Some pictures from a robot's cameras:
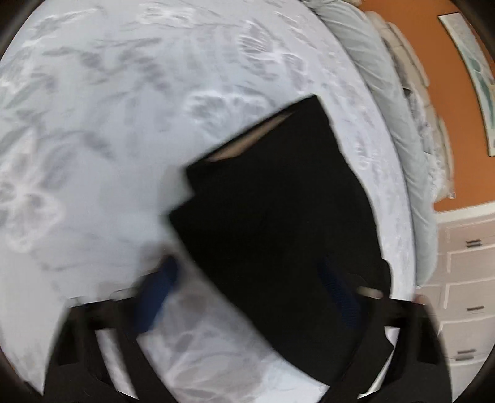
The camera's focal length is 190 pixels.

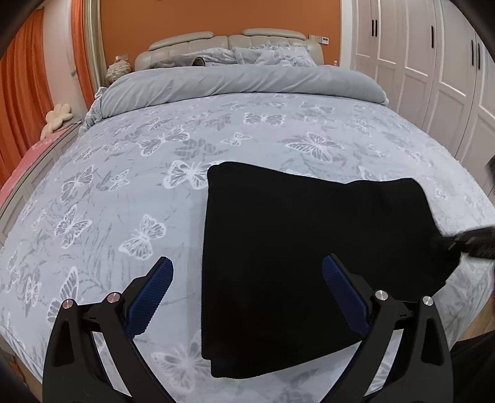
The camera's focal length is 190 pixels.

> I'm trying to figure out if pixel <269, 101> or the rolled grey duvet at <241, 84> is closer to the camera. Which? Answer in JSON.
{"estimate": "pixel <269, 101>"}
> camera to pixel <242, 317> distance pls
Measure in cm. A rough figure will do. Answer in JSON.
{"estimate_cm": 15}
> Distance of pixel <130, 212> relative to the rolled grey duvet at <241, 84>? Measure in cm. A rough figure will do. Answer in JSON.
{"estimate_cm": 80}
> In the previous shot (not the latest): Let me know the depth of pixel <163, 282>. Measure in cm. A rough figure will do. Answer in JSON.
{"estimate_cm": 9}
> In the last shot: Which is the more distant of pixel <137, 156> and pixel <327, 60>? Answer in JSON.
{"estimate": "pixel <327, 60>"}
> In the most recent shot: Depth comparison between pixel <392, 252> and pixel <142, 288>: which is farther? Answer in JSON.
{"estimate": "pixel <392, 252>"}
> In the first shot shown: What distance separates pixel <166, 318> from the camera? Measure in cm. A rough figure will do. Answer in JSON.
{"estimate_cm": 10}
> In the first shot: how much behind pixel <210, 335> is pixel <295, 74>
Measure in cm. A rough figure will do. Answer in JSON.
{"estimate_cm": 11}
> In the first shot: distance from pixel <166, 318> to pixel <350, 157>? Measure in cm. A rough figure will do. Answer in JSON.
{"estimate_cm": 32}
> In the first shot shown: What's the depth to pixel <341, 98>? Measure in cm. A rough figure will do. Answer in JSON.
{"estimate_cm": 31}
